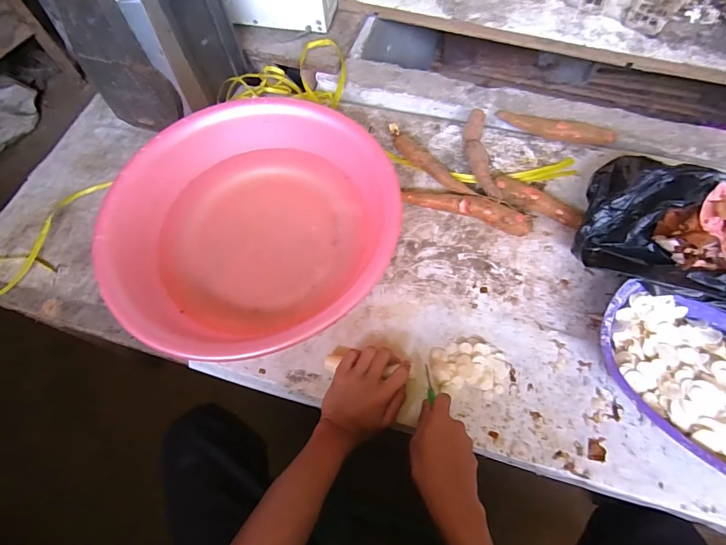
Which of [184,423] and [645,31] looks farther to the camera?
[645,31]

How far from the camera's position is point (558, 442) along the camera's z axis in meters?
0.51

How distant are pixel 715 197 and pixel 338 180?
0.52m

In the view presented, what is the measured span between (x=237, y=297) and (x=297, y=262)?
107 millimetres

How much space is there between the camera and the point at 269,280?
2.069 ft

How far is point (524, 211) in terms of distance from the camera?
0.65 meters

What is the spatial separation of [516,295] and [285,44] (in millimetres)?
674

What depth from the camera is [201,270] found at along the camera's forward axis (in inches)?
24.37

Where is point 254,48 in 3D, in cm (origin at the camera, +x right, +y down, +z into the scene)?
(-22.8, -47.1, 83.6)

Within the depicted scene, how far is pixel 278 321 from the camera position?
0.58 metres

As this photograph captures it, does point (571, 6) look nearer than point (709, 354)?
No

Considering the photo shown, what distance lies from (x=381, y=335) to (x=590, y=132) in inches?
20.13

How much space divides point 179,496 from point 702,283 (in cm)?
75.0

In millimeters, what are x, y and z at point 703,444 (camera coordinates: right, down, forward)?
(388, 196, 452)

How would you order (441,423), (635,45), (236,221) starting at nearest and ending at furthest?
(441,423), (236,221), (635,45)

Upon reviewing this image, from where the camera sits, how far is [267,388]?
564 mm

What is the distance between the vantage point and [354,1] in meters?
0.83

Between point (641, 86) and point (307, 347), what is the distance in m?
1.68

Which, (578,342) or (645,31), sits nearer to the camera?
(578,342)

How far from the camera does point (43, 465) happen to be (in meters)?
1.10

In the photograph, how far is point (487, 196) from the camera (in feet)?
2.11

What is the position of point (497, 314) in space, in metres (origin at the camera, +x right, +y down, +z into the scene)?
(0.198, 0.062, 0.584)

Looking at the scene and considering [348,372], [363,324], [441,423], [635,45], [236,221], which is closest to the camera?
[441,423]
